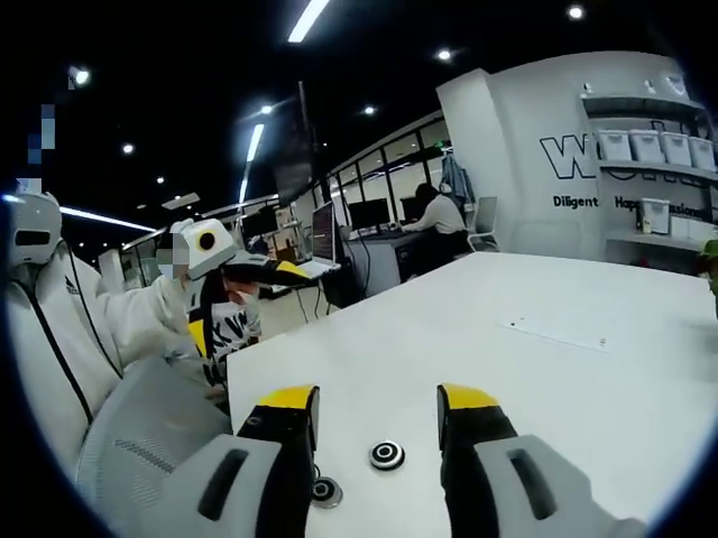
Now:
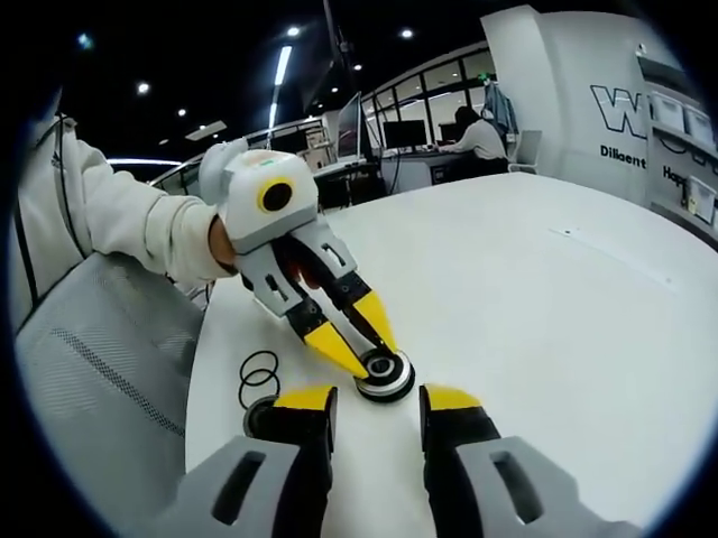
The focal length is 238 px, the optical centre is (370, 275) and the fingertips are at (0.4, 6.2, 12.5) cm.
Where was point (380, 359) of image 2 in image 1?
[383, 447]
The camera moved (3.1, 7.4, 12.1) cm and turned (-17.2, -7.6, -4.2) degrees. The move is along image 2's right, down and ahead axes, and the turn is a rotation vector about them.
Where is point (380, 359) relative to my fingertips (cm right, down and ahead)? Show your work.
In image 1: (383, 447)
Lens distortion: too large to triangulate
Depth by eye ≈ 16.0 cm
Right of the camera ≈ 0.8 cm
Down from the camera ≈ 5.9 cm
Offset = (right, down, depth) - fingertips = (0.8, 5.9, 16.0) - (0.4, 6.2, 12.5) = (0.4, -0.3, 3.5) cm
If I closed now, would that point be between the fingertips? no
